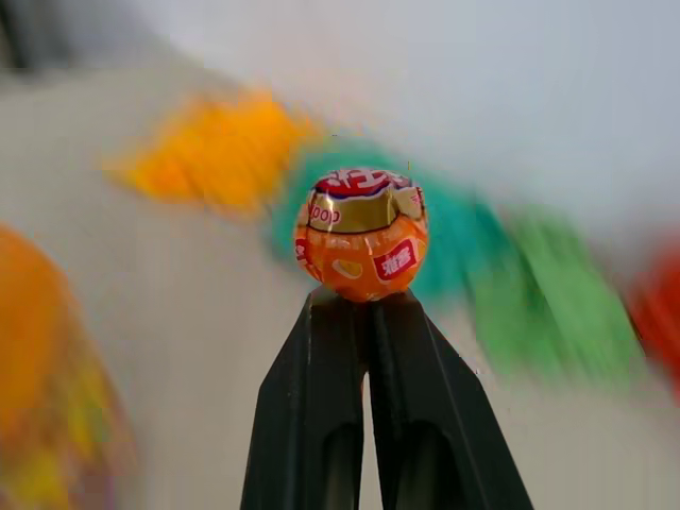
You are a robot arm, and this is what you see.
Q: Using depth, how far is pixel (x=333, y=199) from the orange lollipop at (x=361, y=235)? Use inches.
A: Around 0.4 inches.
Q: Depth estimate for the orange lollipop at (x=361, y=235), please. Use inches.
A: Around 2.8 inches.
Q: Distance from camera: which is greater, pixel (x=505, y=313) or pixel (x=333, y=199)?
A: Pixel (x=505, y=313).
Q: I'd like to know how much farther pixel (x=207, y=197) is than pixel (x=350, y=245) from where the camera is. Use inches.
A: Around 16.0 inches.
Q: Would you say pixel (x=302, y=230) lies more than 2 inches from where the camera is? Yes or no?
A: Yes.
